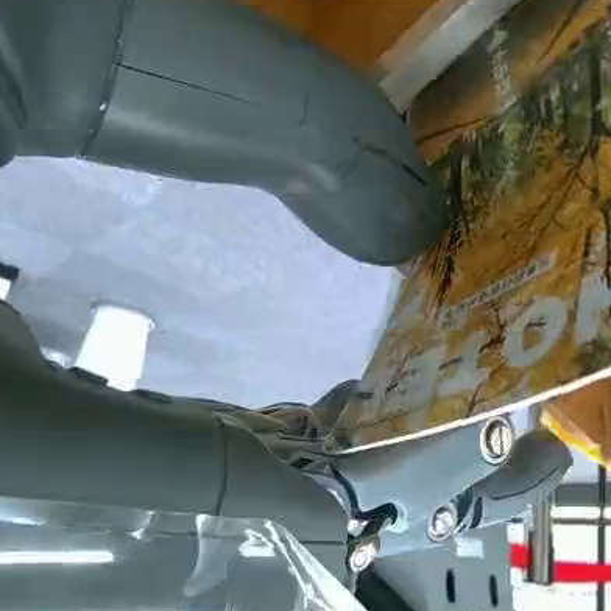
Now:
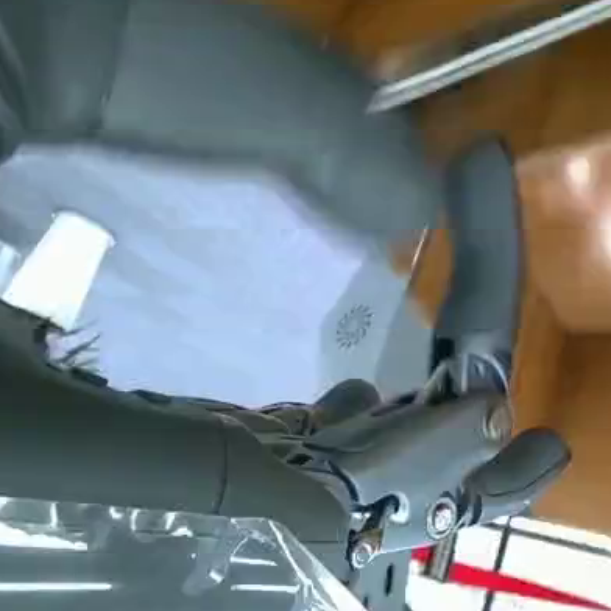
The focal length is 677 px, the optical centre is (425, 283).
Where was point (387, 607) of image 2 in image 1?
out of view
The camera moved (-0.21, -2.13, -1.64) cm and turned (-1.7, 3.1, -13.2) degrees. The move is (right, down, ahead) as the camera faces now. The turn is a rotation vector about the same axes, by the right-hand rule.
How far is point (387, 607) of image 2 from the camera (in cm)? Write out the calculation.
In image 1: out of view, so can't triangulate
Depth ≈ 111.2 cm
